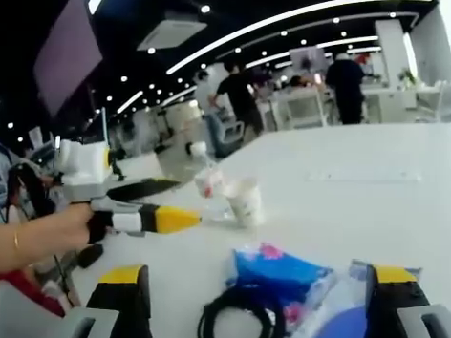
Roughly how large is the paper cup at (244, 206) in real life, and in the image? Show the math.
Real size ≈ 9.4 cm
Endpoints: (239, 181), (249, 226)
Size in the image = √((249 - 239)² + (226 - 181)²) = 46 px
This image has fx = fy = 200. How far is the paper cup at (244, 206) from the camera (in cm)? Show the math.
Depth = focal length × real size / size in the image = 200 × 9.4 / 46 = 40.9 cm
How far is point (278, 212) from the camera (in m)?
0.419
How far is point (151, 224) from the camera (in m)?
0.200
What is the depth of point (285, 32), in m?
4.217
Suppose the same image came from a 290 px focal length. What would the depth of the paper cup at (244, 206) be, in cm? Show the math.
Depth = focal length × real size / size in the image = 290 × 9.4 / 46 = 59.3 cm
